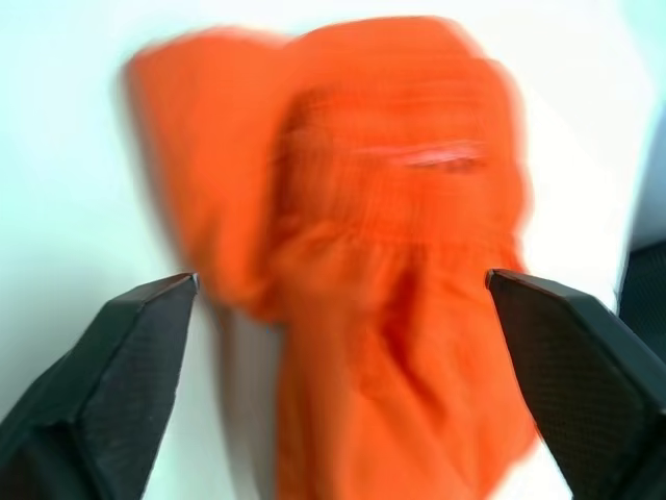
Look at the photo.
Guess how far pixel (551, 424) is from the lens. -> ~7.6 cm
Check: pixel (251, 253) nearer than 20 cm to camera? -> yes
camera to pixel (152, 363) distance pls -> ~7.5 cm
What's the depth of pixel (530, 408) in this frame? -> ~8.3 cm
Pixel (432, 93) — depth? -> ~15.7 cm
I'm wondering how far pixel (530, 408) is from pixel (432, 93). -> ~11.9 cm
